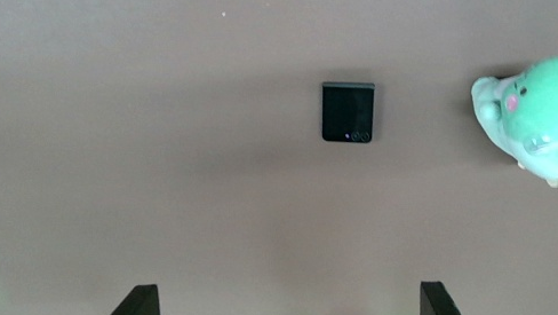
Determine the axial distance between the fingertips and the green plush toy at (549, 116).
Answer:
25.9 centimeters
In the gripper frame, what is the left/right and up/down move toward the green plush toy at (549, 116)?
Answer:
23.2 centimeters to the right, 4.3 centimeters up
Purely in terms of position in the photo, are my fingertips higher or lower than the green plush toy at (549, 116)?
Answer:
lower
